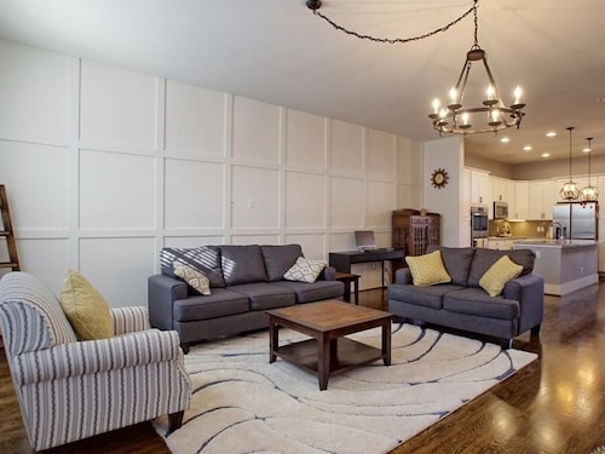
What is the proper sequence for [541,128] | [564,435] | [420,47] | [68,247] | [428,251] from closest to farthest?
[564,435]
[420,47]
[68,247]
[428,251]
[541,128]

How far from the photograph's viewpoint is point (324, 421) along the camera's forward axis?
232 centimetres

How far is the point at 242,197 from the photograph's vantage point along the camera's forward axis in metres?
5.28

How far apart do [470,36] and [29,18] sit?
3728mm

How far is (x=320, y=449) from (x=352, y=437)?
8.2 inches

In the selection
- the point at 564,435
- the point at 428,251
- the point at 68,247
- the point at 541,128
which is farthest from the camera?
the point at 541,128

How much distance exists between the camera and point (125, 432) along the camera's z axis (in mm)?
2347

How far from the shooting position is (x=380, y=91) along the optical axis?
4.75m

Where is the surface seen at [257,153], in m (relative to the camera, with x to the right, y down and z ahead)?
(-0.61, -1.03, 5.39)

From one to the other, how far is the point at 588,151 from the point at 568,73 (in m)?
5.71

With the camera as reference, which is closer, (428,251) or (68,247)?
(68,247)

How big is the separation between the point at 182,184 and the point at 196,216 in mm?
421

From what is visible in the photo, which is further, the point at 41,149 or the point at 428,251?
the point at 428,251

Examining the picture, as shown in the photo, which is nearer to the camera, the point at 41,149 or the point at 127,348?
the point at 127,348

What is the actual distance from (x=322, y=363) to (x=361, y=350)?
59 centimetres

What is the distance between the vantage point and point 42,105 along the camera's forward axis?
401 cm

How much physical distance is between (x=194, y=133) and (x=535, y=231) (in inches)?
359

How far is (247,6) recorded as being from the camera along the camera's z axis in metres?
2.99

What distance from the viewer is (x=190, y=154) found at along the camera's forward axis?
191 inches

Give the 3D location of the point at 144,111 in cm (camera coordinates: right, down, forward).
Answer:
(-179, -132, 456)

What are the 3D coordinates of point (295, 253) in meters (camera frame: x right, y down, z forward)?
(-0.07, 0.35, 5.10)

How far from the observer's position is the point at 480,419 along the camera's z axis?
90.5 inches

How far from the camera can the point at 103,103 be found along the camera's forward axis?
4307 mm
